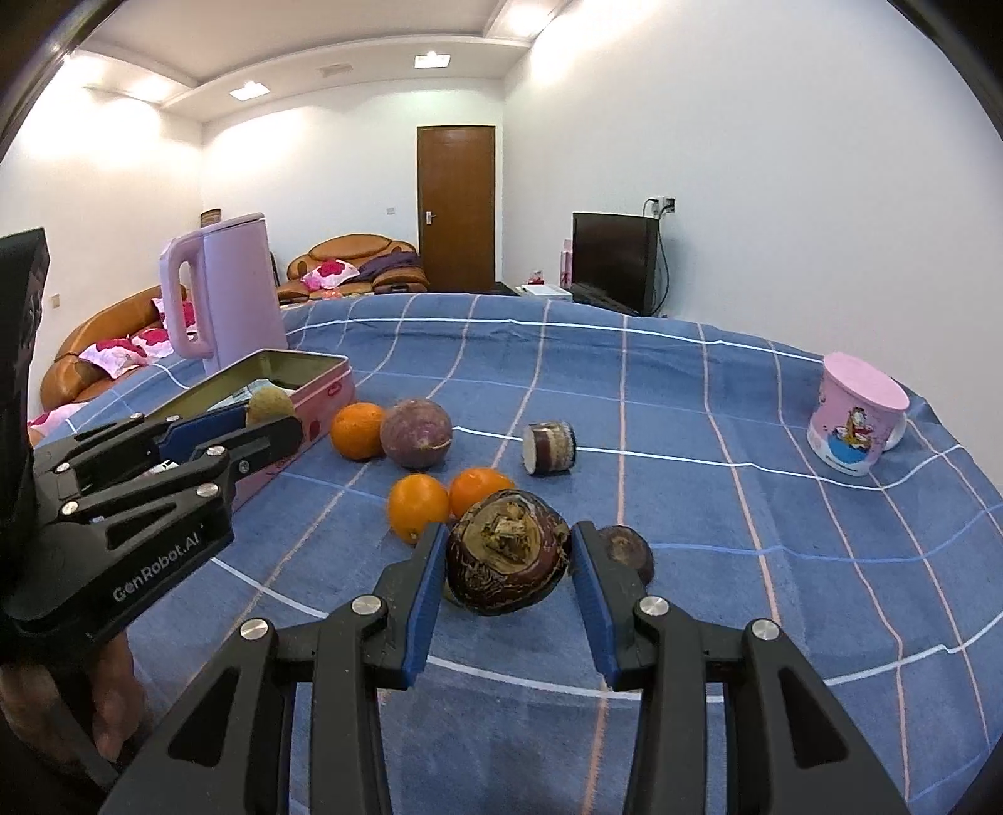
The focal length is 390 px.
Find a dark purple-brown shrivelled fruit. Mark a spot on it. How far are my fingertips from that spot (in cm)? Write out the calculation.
Where the fingertips would meet: at (509, 537), depth ≈ 12.9 cm
Dark purple-brown shrivelled fruit: at (509, 544), depth ≈ 10.4 cm
Forward = object depth - fingertip depth = 10.4 - 12.9 = -2.5 cm
Right of the fingertips ≈ 0.0 cm
Down from the fingertips ≈ -0.5 cm
Total distance = sqrt(forward^2 + right^2 + down^2) = sqrt((-2.5)^2 + 0.0^2 + (-0.5)^2) = 2.5 cm
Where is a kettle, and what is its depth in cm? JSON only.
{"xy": [238, 318], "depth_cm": 39.7}
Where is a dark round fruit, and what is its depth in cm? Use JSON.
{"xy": [625, 547], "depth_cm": 17.4}
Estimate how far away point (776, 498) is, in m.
0.226
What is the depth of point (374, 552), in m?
0.195
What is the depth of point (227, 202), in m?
2.867
